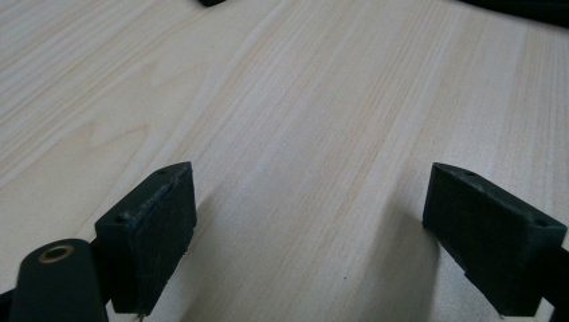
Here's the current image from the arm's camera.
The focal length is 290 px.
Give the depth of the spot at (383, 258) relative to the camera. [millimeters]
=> 100 mm
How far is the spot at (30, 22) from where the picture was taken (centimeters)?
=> 15 cm
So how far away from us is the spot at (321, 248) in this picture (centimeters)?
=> 10 cm
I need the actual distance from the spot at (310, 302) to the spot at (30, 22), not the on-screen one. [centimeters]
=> 20 cm
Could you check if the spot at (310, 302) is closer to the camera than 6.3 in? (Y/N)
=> Y
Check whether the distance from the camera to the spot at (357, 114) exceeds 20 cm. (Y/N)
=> N
